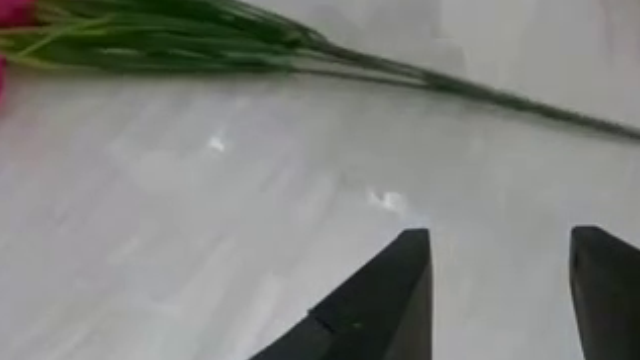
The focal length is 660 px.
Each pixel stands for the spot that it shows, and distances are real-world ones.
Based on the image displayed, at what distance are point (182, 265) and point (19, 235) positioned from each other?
2.37 inches

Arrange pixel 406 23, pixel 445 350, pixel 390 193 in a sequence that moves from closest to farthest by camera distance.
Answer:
1. pixel 445 350
2. pixel 390 193
3. pixel 406 23

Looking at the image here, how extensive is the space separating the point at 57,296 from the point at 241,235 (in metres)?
0.064

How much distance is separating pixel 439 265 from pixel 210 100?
0.400ft

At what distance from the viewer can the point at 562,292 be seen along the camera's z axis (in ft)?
0.792

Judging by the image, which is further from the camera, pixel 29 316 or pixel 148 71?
pixel 148 71

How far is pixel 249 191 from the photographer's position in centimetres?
26.8

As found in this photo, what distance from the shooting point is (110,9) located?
0.300m

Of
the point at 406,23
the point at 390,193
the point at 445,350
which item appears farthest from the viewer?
the point at 406,23

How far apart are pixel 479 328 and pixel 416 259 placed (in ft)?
0.515

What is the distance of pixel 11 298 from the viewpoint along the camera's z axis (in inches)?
9.70

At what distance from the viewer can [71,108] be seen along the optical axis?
290mm

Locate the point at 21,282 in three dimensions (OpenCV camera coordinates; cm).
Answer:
(-10.2, 3.5, 25.0)

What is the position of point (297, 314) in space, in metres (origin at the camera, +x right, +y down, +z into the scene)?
(-0.007, 0.048, 0.240)

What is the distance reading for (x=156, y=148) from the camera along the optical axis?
27.9 centimetres

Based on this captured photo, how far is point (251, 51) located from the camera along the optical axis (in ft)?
0.970

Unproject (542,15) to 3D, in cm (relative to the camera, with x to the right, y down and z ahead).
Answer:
(11.5, -8.5, 32.2)

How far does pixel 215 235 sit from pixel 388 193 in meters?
0.069

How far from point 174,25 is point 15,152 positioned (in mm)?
81

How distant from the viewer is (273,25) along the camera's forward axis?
0.983 ft

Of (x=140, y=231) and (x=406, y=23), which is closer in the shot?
(x=140, y=231)

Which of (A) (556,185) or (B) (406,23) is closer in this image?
(A) (556,185)

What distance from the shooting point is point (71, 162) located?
0.906 feet
